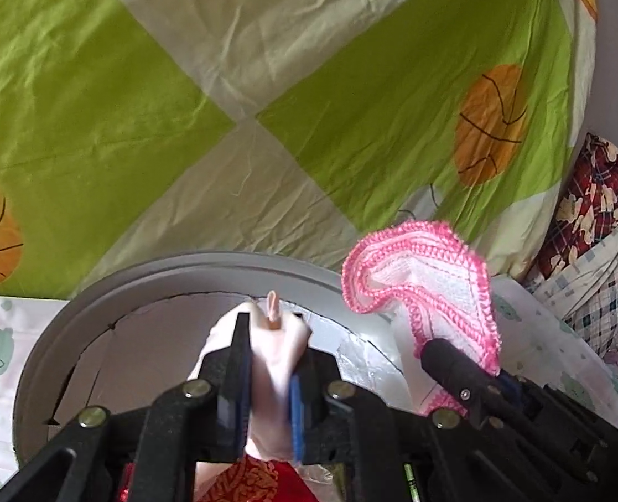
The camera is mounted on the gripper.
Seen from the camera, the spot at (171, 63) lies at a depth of 0.18 metres.
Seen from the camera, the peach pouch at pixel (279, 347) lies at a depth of 0.10 metres.
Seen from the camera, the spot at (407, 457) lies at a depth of 0.07 metres.
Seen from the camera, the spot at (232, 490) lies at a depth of 0.11 metres.
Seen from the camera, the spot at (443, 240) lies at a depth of 0.14 metres.
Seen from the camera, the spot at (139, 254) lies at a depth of 0.27 metres.
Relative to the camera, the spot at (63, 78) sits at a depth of 0.15 metres.
